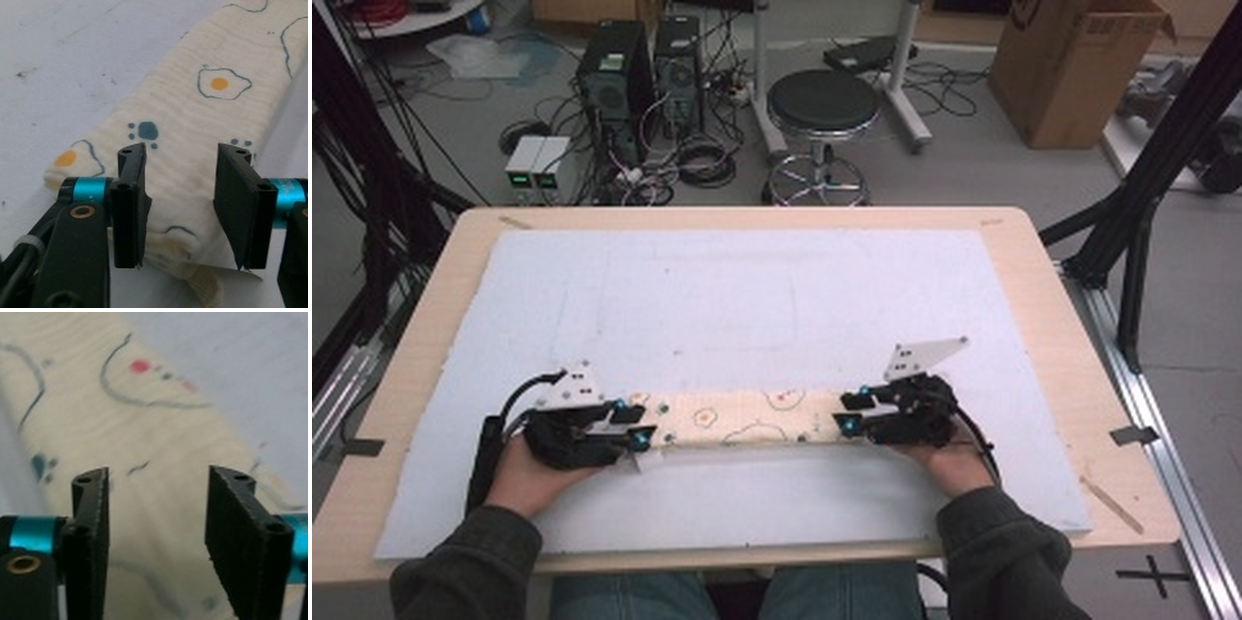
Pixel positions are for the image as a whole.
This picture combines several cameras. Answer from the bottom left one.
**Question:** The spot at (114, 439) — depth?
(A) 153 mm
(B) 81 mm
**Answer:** (A)

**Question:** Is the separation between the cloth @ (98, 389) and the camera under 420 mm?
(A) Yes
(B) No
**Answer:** (A)

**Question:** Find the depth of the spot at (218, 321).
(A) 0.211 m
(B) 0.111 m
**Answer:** (A)

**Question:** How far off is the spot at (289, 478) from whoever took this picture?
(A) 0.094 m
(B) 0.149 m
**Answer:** (B)

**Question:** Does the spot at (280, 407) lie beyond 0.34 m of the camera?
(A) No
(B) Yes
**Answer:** (A)

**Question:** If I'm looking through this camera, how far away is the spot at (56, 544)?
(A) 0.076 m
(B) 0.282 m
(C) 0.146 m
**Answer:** (A)

